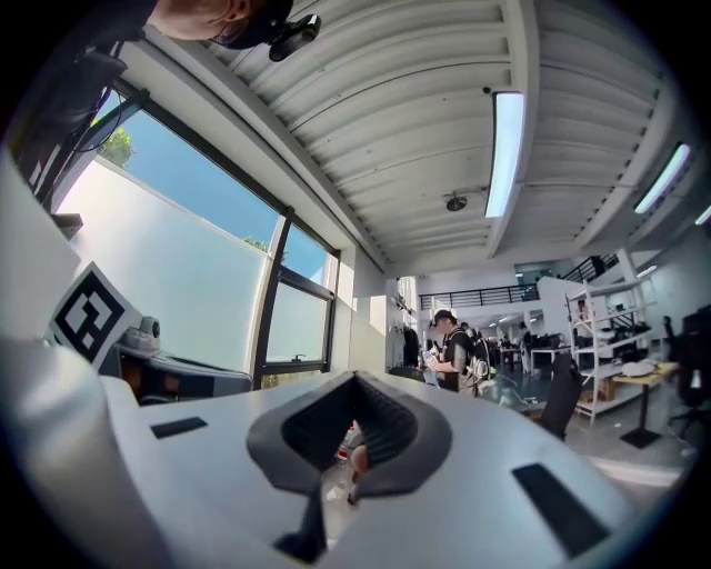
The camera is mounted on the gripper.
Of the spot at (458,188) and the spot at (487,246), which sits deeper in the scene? spot at (487,246)
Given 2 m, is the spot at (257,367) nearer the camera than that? yes
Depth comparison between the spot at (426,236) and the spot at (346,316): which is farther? spot at (426,236)
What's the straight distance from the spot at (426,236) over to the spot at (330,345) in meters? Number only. 1.94
